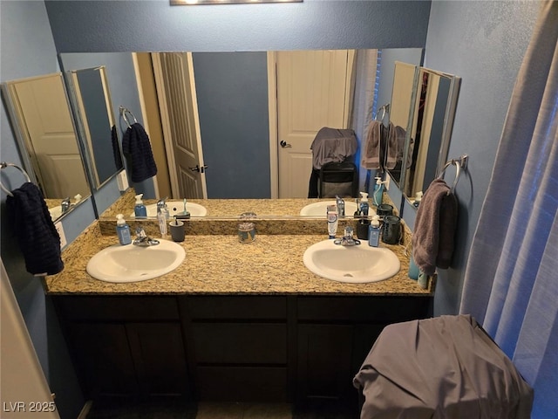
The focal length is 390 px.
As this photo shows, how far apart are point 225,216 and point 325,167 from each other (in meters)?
0.61

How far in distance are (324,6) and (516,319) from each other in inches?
57.6

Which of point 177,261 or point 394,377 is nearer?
point 394,377

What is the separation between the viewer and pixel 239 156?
79.6 inches

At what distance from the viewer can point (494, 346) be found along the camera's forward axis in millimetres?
1067

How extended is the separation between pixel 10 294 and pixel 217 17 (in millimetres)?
1415

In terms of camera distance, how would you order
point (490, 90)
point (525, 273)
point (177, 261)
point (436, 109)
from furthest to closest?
1. point (177, 261)
2. point (436, 109)
3. point (490, 90)
4. point (525, 273)

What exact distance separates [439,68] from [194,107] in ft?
3.77

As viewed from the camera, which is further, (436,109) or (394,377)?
(436,109)

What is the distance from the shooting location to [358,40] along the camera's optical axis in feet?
5.90

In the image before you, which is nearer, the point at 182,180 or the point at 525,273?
the point at 525,273

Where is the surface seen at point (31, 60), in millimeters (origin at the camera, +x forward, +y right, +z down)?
(1659, -1061, -638)

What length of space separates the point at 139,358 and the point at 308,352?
0.85m

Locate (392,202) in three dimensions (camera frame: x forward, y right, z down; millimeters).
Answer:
(2094, 616, -40)

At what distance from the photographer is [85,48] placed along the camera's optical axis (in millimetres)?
1842

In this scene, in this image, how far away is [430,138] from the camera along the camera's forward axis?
1.65 metres

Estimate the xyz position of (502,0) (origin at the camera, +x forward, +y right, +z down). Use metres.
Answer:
(1.14, 0.66, -0.62)

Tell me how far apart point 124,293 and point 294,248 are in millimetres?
847

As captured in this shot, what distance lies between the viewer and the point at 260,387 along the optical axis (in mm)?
2010

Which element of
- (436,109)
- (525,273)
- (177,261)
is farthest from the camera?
(177,261)

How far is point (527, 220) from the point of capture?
37.8 inches

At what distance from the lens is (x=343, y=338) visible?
1.83 metres

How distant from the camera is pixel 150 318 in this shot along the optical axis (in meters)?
1.83
